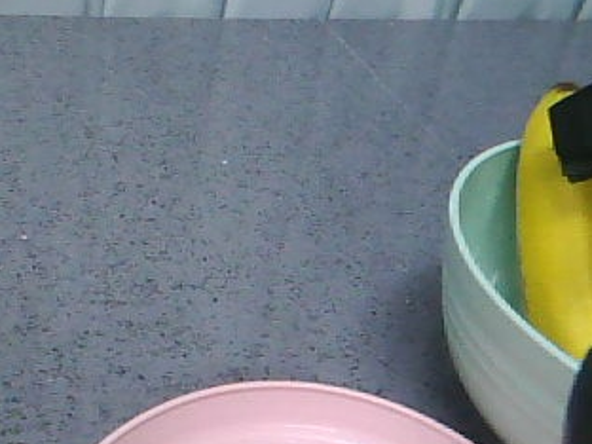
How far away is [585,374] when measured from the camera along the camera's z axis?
10.1 cm

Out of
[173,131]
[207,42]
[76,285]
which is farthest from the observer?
[207,42]

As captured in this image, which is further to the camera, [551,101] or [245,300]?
[245,300]

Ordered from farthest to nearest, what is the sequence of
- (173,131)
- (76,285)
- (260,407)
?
(173,131) > (76,285) > (260,407)

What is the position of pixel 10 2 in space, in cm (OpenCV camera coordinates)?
(-19.8, -15.2, 64.7)

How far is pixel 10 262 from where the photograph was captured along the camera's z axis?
0.437 m

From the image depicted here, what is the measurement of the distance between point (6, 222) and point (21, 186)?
0.034 meters

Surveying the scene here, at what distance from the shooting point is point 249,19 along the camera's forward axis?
28.78 inches

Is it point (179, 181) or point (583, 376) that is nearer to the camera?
point (583, 376)

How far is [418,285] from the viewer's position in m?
0.488

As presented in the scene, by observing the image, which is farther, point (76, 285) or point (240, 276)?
point (240, 276)

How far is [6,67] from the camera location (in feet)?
1.938

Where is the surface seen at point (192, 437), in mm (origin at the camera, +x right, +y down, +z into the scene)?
(-39, 82, 351)

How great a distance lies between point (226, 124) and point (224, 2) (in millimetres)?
175

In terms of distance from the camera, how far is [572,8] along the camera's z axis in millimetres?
870

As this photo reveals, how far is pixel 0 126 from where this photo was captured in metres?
0.534

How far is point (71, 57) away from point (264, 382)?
1.097 ft

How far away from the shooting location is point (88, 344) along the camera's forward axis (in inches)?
15.85

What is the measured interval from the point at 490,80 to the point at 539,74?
52mm

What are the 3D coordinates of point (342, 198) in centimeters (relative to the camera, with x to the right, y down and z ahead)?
(2.7, -1.4, 54.4)

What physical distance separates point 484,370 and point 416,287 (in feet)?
0.473

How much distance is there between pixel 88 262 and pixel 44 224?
36 millimetres

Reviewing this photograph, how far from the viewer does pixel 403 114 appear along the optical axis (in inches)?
25.58
